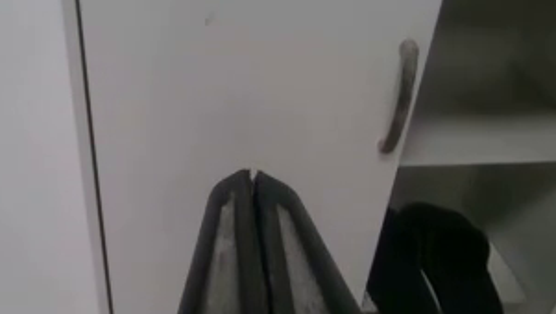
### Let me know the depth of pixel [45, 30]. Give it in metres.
Its depth is about 0.650 metres.

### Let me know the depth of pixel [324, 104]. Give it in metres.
Its depth is about 0.446 metres.

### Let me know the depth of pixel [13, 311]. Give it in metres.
Its depth is about 0.867 metres.

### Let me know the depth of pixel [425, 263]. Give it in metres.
Its depth is about 0.761 metres.

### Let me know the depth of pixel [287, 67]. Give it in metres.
Its depth is about 0.423 metres.

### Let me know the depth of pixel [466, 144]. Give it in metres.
Its depth is about 0.604 metres.

